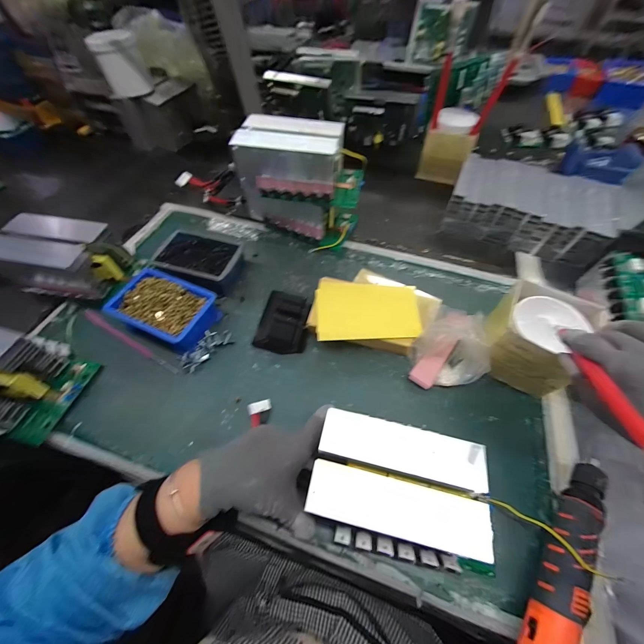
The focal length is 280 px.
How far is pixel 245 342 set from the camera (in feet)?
1.502

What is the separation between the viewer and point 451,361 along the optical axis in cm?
43.5

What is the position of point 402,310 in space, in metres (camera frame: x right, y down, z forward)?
(0.131, -0.019, 0.450)

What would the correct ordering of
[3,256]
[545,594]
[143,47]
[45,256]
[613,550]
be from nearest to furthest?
[545,594], [613,550], [3,256], [45,256], [143,47]

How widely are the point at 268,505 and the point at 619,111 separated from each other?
4.744 feet

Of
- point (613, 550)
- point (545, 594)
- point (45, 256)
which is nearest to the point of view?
point (545, 594)

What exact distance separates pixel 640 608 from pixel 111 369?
72.6 cm

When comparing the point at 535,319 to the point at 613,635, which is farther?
the point at 535,319

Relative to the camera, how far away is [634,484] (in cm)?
34.8

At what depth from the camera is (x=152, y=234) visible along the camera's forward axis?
589 mm

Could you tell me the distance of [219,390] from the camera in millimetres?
418

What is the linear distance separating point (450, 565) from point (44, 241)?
34.13 inches

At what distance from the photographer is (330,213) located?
579mm

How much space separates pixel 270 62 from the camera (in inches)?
36.30

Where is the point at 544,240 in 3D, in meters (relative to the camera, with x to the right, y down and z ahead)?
(0.429, -0.157, 0.535)

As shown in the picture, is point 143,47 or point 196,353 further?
point 143,47

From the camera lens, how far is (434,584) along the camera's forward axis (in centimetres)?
29.8

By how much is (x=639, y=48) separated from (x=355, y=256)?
205.6cm

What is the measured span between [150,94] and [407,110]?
0.658 metres

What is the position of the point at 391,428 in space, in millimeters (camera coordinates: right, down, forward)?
(80, 124, 322)

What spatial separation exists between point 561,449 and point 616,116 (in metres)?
1.139

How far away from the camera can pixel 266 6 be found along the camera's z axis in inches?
49.15

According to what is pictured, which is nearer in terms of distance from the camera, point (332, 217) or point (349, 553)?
point (349, 553)
